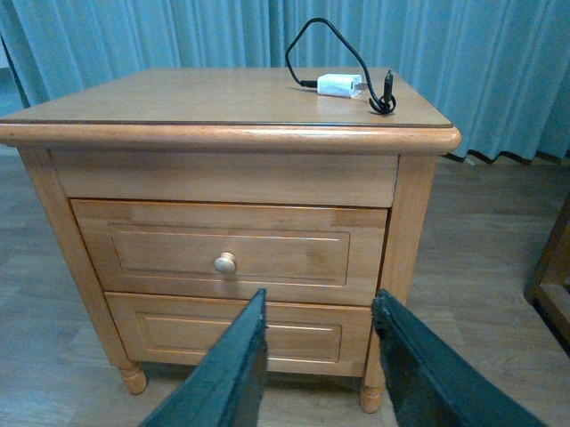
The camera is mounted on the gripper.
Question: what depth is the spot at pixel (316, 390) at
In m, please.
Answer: 0.626 m.

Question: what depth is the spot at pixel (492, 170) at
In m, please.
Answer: 1.451 m.

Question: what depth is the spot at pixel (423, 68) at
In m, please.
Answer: 1.366 m.

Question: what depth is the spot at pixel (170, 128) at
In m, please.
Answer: 0.350 m.

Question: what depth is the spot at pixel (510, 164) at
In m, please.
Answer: 1.503 m.

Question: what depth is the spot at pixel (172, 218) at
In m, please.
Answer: 0.416 m.

